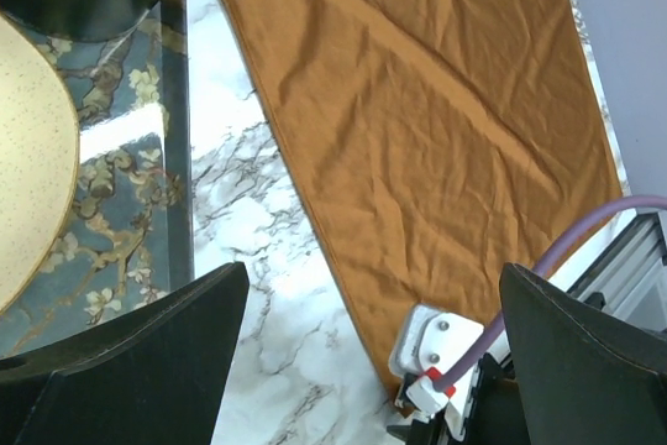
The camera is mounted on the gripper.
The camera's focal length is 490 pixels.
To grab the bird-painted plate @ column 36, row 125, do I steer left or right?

Left, that's it.

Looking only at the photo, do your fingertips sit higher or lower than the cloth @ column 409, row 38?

In the photo, the fingertips appear lower than the cloth @ column 409, row 38.

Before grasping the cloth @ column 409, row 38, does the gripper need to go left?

no

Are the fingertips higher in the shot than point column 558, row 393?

Yes.

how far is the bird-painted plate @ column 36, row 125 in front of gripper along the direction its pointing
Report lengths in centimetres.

Roughly 11.6 cm ahead of the tips.

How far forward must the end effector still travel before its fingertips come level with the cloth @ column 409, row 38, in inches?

13.4 in from the fingertips.

